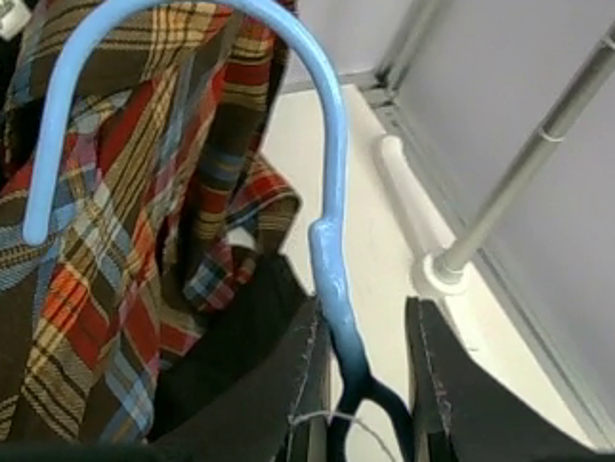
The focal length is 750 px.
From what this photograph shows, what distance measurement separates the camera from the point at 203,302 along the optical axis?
63.6 cm

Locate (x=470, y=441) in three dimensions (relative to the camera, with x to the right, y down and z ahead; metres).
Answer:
(0.018, 0.023, 0.080)

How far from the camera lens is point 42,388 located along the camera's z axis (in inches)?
9.41

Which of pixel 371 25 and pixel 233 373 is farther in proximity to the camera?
pixel 371 25

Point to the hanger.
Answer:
[329, 272]

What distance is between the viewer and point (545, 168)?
31.61 inches

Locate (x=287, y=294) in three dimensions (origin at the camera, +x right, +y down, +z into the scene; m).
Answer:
(-0.017, 0.057, 0.671)

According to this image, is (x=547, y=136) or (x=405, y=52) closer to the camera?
(x=547, y=136)

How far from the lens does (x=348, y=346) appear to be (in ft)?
0.432

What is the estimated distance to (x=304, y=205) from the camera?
31.65 inches

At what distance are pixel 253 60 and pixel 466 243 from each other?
0.298 meters

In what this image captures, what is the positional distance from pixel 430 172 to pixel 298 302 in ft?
1.029

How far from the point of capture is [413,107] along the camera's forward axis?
3.178ft

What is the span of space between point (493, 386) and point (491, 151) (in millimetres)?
802

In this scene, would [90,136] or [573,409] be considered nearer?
[90,136]

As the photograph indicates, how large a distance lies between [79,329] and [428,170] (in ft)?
2.327

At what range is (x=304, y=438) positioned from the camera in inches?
3.51

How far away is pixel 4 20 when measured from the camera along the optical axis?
0.309 meters
